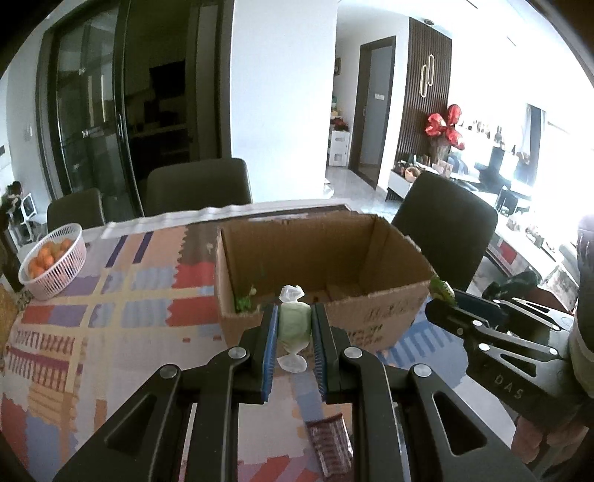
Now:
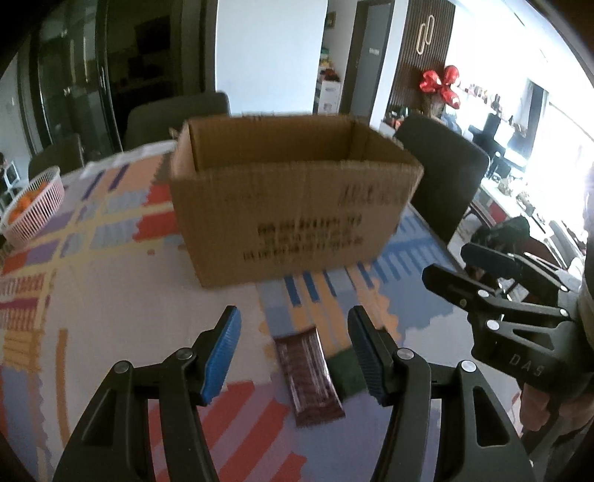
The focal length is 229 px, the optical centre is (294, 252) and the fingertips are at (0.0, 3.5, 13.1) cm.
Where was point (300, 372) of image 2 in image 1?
[329, 449]
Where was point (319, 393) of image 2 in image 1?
[343, 463]
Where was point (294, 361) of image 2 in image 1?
[324, 441]
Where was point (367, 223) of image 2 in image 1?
[387, 327]
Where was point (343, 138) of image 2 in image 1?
[363, 232]
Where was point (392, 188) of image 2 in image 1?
[410, 301]
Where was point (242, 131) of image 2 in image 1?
[272, 236]
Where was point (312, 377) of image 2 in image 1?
[338, 452]
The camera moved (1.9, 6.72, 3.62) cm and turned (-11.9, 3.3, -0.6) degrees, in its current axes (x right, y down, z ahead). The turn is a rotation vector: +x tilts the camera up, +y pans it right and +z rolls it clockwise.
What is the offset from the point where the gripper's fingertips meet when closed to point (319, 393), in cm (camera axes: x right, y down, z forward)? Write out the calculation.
Same point in image 1: (343, 463)
Lens distortion: too large to triangulate
Depth ≈ 17.5 cm
Right of the camera ≈ 2.2 cm
Down from the camera ≈ 12.6 cm
Offset = (right, down, depth) - fingertips = (2.2, 12.6, 17.5) - (0.0, 3.5, 13.1) = (2.2, 9.1, 4.4) cm
Between the fingers? no
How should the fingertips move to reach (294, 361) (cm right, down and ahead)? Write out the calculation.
Same point in image 1: (324, 441)
Lens distortion: too large to triangulate
Depth ≈ 20.0 cm
Right of the camera ≈ 0.1 cm
Down from the camera ≈ 10.4 cm
Offset = (right, down, depth) - fingertips = (0.1, 10.4, 20.0) - (0.0, 3.5, 13.1) = (0.1, 6.9, 6.9) cm
Between the fingers? no
